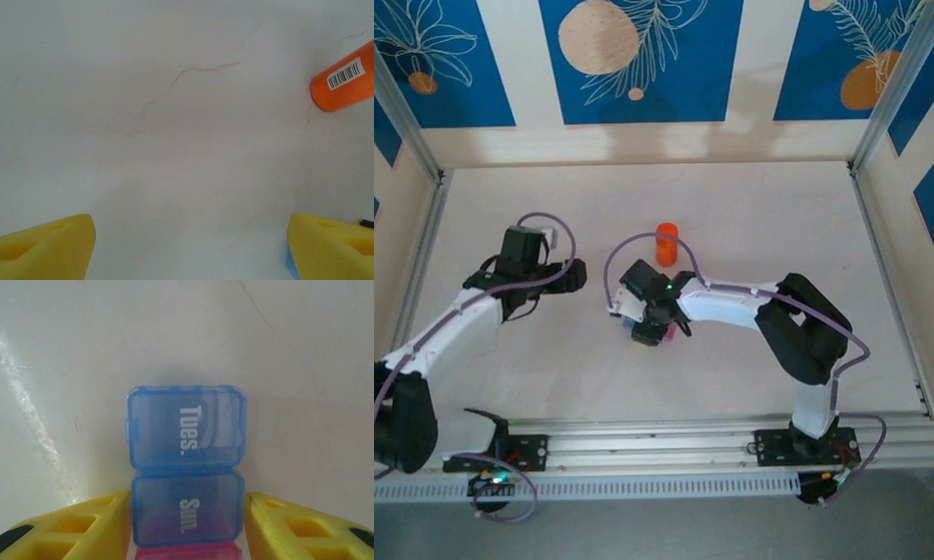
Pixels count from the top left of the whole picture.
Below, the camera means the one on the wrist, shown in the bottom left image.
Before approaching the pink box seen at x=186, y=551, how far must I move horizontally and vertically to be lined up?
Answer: Left 1 millimeter; down 12 millimeters
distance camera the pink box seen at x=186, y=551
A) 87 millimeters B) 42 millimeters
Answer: A)
